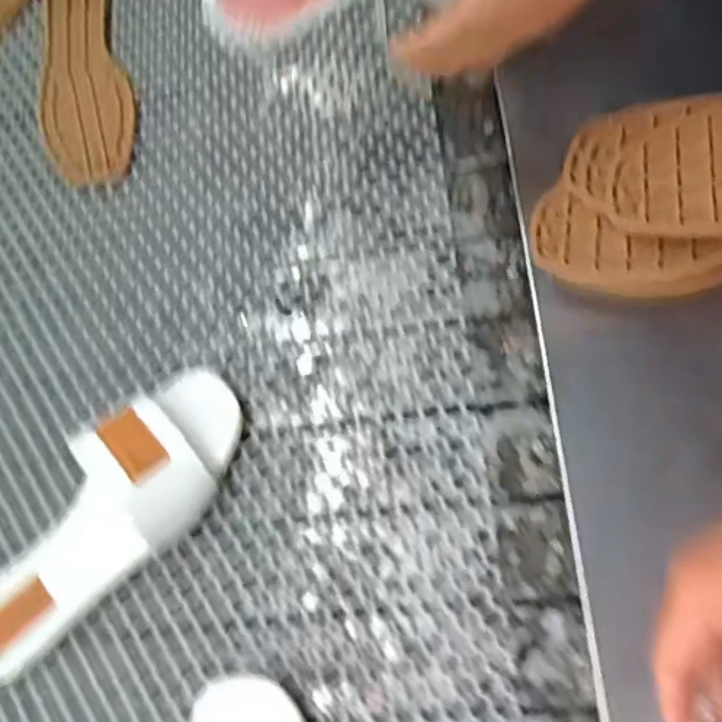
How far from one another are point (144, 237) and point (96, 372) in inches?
4.76

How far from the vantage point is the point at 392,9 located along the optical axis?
28.27 inches

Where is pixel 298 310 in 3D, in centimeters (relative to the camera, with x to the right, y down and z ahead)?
(-4.8, -3.9, 63.2)

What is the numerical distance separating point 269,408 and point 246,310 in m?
0.084

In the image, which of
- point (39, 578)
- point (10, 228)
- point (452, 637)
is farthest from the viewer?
point (10, 228)

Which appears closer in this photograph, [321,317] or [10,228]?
[321,317]

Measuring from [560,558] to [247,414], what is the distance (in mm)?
245

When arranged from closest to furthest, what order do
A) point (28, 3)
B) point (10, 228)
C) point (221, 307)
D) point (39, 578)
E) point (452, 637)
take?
point (452, 637), point (39, 578), point (221, 307), point (10, 228), point (28, 3)

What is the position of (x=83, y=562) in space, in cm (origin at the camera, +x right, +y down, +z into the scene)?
(-19.6, 14.2, 57.7)

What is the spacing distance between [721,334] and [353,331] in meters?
0.260

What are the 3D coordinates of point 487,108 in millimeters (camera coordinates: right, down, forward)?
(101, -201, 652)

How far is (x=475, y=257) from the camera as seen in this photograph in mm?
611

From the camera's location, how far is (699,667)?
14.15 inches

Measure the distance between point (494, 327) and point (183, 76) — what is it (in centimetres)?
37.4

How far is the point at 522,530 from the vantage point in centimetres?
53.8

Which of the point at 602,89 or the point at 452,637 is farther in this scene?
the point at 602,89

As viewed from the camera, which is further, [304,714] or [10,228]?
[10,228]

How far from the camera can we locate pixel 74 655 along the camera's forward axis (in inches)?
22.50

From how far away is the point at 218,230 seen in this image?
670 mm

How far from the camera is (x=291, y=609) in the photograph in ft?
1.822

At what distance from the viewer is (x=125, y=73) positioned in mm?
744

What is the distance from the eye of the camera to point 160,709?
0.547m

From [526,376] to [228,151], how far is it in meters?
0.322
